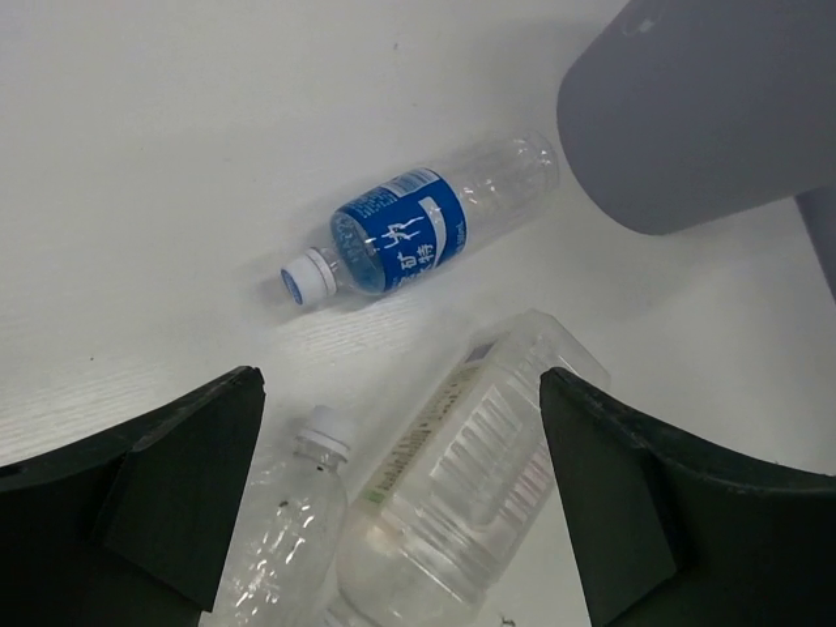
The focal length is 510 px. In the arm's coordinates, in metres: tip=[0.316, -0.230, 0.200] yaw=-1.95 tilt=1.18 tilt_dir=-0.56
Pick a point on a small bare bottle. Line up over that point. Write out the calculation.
Small bare bottle: at (282, 536)
Where the gripper would land: (294, 417)
Error right in the picture ≈ -0.004 m
Error up in the picture ≈ -0.068 m
Picture right, in the arm's axes = (cos(yaw), sin(yaw)) = (cos(-1.95), sin(-1.95)) = (-0.370, -0.929)
Picture up, in the arm's axes = (-sin(yaw), cos(yaw)) = (0.929, -0.370)
Move = error right × picture right + error up × picture up = -0.004 × (-0.370, -0.929) + (-0.068) × (0.929, -0.370) = (-0.062, 0.029) m
Target = tip + move = (0.316, -0.230) + (-0.062, 0.029) = (0.254, -0.201) m
Length of the move = √((-0.062)² + 0.029²) = 0.068 m
Lined up before the move (within 0.02 m)? 0.068 ≥ 0.02, so no
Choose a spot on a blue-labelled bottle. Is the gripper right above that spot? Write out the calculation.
Blue-labelled bottle: at (405, 235)
Where the gripper would land: (294, 417)
Error right in the picture ≈ 0.050 m
Error up in the picture ≈ 0.105 m
Picture right, in the arm's axes = (cos(yaw), sin(yaw)) = (cos(-1.95), sin(-1.95)) = (-0.370, -0.929)
Picture up, in the arm's axes = (-sin(yaw), cos(yaw)) = (0.929, -0.370)
Move = error right × picture right + error up × picture up = 0.050 × (-0.370, -0.929) + 0.105 × (0.929, -0.370) = (0.079, -0.085) m
Target = tip + move = (0.316, -0.230) + (0.079, -0.085) = (0.395, -0.315) m
Length of the move = √(0.079² + (-0.085)²) = 0.116 m
Lined up (within 0.02 m)? 0.116 ≥ 0.02, so no
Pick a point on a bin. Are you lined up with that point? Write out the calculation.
Bin: at (692, 118)
Where the gripper would land: (294, 417)
Error right in the picture ≈ 0.237 m
Error up in the picture ≈ 0.198 m
Picture right, in the arm's axes = (cos(yaw), sin(yaw)) = (cos(-1.95), sin(-1.95)) = (-0.370, -0.929)
Picture up, in the arm's axes = (-sin(yaw), cos(yaw)) = (0.929, -0.370)
Move = error right × picture right + error up × picture up = 0.237 × (-0.370, -0.929) + 0.198 × (0.929, -0.370) = (0.096, -0.293) m
Target = tip + move = (0.316, -0.230) + (0.096, -0.293) = (0.412, -0.523) m
Length of the move = √(0.096² + (-0.293)²) = 0.308 m
Lined up (within 0.02 m)? 0.308 ≥ 0.02, so no
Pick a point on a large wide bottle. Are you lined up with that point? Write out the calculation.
Large wide bottle: at (483, 483)
Where the gripper would land: (294, 417)
Error right in the picture ≈ 0.091 m
Error up in the picture ≈ -0.038 m
Picture right, in the arm's axes = (cos(yaw), sin(yaw)) = (cos(-1.95), sin(-1.95)) = (-0.370, -0.929)
Picture up, in the arm's axes = (-sin(yaw), cos(yaw)) = (0.929, -0.370)
Move = error right × picture right + error up × picture up = 0.091 × (-0.370, -0.929) + (-0.038) × (0.929, -0.370) = (-0.069, -0.070) m
Target = tip + move = (0.316, -0.230) + (-0.069, -0.070) = (0.247, -0.300) m
Length of the move = √((-0.069)² + (-0.070)²) = 0.098 m
Lined up (within 0.02 m)? 0.098 ≥ 0.02, so no
